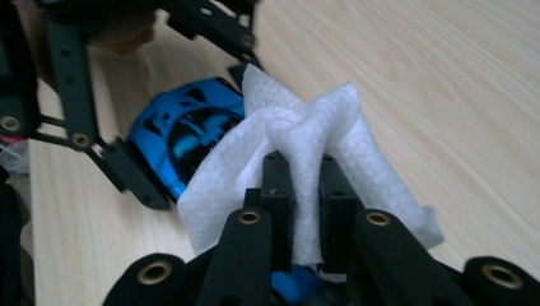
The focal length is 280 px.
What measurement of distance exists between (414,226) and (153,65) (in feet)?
0.655

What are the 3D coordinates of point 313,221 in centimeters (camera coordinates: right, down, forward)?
(1.3, 2.0, 8.1)

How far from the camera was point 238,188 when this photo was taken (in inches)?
3.52

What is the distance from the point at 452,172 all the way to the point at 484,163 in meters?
0.020

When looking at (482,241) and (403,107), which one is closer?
(482,241)

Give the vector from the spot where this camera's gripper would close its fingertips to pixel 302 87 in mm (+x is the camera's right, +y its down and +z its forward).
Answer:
(14, -52, 79)

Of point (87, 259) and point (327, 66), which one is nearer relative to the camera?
point (87, 259)

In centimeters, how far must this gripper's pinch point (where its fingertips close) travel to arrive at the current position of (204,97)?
7.3

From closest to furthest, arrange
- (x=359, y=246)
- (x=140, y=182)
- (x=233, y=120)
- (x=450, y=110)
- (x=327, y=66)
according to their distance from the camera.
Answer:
(x=359, y=246) < (x=140, y=182) < (x=233, y=120) < (x=450, y=110) < (x=327, y=66)

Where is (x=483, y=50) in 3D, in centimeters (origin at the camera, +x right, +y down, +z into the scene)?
(16.0, -7.6, 20.5)

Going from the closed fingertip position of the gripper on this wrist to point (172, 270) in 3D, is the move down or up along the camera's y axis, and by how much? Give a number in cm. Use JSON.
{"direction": "down", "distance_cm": 1.7}

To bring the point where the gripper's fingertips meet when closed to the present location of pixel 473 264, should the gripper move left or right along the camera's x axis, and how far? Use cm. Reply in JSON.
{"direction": "right", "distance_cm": 3.1}

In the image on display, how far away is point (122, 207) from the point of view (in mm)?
149

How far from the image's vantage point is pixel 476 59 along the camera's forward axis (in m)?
0.201

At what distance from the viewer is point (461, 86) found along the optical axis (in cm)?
18.7

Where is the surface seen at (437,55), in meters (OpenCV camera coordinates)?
(0.124, -0.072, 0.204)

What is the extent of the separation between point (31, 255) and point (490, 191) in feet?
1.076

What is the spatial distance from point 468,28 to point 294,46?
5.51 inches

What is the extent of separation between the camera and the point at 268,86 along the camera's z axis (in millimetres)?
111

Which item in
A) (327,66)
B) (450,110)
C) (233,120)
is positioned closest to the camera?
(233,120)

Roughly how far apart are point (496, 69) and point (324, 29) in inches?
4.97

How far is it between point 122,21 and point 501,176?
0.718ft

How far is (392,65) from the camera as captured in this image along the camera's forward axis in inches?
7.86

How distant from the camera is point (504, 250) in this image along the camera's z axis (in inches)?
5.20

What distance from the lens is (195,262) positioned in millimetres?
64

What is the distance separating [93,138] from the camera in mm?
116
